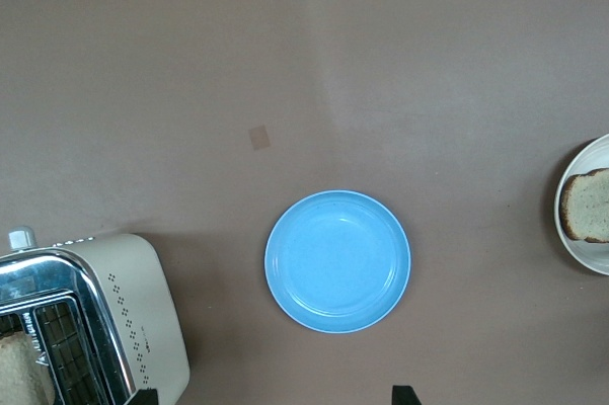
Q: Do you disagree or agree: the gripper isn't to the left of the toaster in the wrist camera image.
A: agree
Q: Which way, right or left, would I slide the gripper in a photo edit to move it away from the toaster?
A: right
